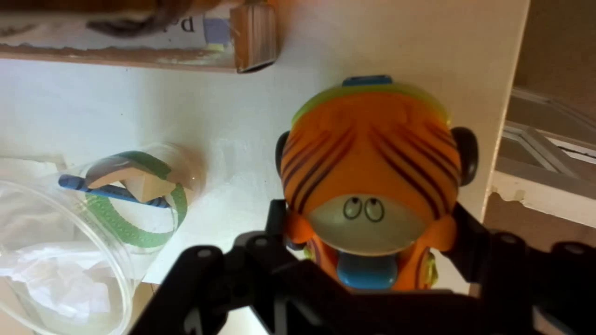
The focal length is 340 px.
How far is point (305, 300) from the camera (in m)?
0.085
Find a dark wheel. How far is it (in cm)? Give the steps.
Location: (467, 156)
Edge pixels: (462, 127), (471, 181)
Apparent size = √((471 - 462)² + (181 - 127)²) = 55 px
Actual size ≈ 2.6 cm
Depth = focal length × actual size / apparent size = 340 × 2.6 / 55 = 16.1 cm
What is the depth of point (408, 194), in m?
0.131
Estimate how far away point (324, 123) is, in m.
0.141
